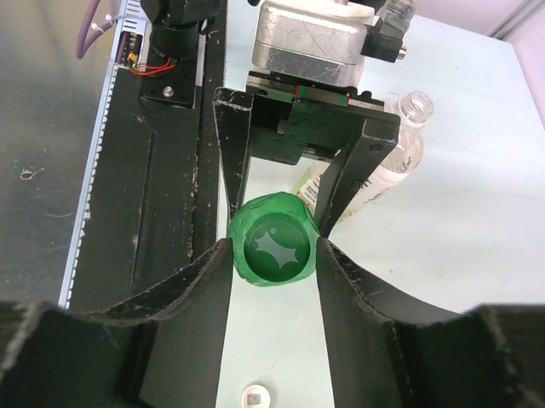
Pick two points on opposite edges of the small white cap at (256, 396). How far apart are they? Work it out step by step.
Real size: about 3.0 cm
Endpoints: (242, 396), (269, 396)
Size in pixels = 269 - 242 = 27 px
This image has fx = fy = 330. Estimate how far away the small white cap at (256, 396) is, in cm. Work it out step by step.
Distance = focal length * real size / size in pixels = 330 * 3.0 / 27 = 36.7 cm
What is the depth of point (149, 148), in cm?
43.3
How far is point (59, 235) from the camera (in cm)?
36.5
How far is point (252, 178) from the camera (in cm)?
46.5
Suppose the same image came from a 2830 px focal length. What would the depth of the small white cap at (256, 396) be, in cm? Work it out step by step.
Distance = focal length * real size / size in pixels = 2830 * 3.0 / 27 = 314.4 cm
